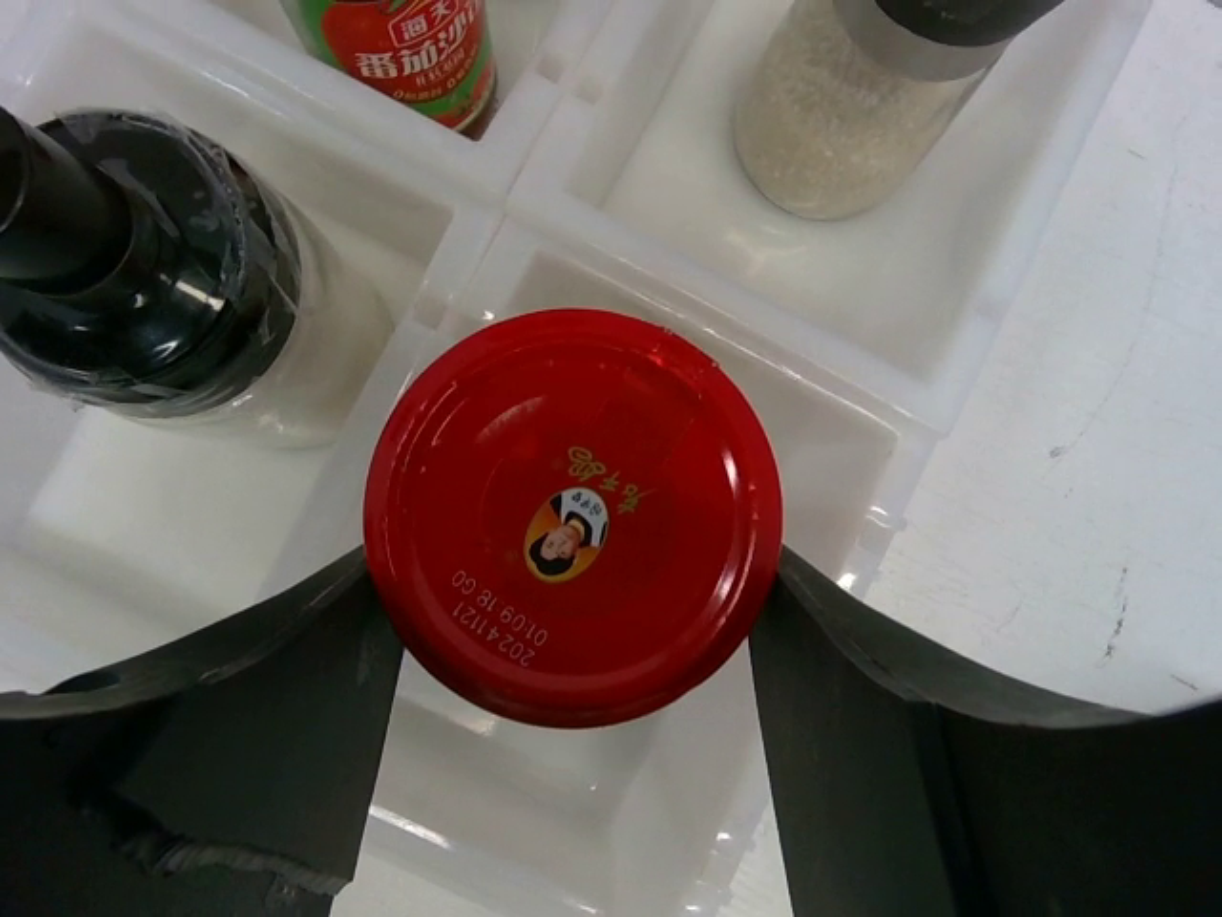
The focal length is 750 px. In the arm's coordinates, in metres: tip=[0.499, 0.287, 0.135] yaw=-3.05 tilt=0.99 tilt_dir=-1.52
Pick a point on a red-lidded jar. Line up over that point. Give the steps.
Red-lidded jar: pixel (573, 499)
Spot straight below the gripper: (579, 552)
Gap right in the image ≈ -0.001 m
Gap up in the image ≈ 0.008 m
Image right, in the arm's axes = (cos(yaw), sin(yaw)) = (cos(-3.05), sin(-3.05)) = (-0.996, -0.091)
Image up, in the arm's axes = (-sin(yaw), cos(yaw)) = (0.091, -0.996)
Move = gap right · image right + gap up · image up = -0.001 · (-0.996, -0.091) + 0.008 · (0.091, -0.996) = (0.002, -0.008) m
New position = tip + move = (0.499, 0.287) + (0.002, -0.008) = (0.501, 0.279) m
Length of the move = √(0.002² + (-0.008)²) = 0.008 m
Already lined up (within 0.02 m)? 0.008 < 0.02, so yes
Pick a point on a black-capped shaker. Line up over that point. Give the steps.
Black-capped shaker: pixel (151, 268)
Spot straight below the gripper: (579, 552)
Gap right in the image ≈ -0.078 m
Gap up in the image ≈ 0.049 m
Image right, in the arm's axes = (cos(yaw), sin(yaw)) = (cos(-3.05), sin(-3.05)) = (-0.996, -0.091)
Image up, in the arm's axes = (-sin(yaw), cos(yaw)) = (0.091, -0.996)
Move = gap right · image right + gap up · image up = -0.078 · (-0.996, -0.091) + 0.049 · (0.091, -0.996) = (0.082, -0.042) m
New position = tip + move = (0.499, 0.287) + (0.082, -0.042) = (0.581, 0.245) m
Length of the move = √(0.082² + (-0.042)²) = 0.092 m
Already lined up (within 0.02 m)? 0.092 ≥ 0.02, so no
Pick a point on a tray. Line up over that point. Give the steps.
Tray: pixel (923, 413)
Spot straight below the gripper: (579, 552)
Gap right in the image ≈ 0.083 m
Gap up in the image ≈ 0.034 m
Image right, in the arm's axes = (cos(yaw), sin(yaw)) = (cos(-3.05), sin(-3.05)) = (-0.996, -0.091)
Image up, in the arm's axes = (-sin(yaw), cos(yaw)) = (0.091, -0.996)
Move = gap right · image right + gap up · image up = 0.083 · (-0.996, -0.091) + 0.034 · (0.091, -0.996) = (-0.080, -0.041) m
New position = tip + move = (0.499, 0.287) + (-0.080, -0.041) = (0.419, 0.246) m
Length of the move = √((-0.080)² + (-0.041)²) = 0.090 m
Already lined up (within 0.02 m)? 0.090 ≥ 0.02, so no
